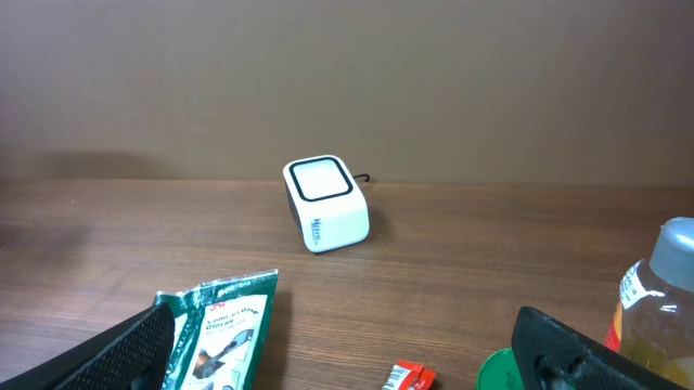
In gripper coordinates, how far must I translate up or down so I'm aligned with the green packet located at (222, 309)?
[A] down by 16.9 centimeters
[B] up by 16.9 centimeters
[A]
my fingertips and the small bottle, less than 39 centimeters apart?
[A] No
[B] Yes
[B]
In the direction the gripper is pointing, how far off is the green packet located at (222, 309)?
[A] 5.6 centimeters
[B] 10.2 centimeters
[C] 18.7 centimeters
[C]
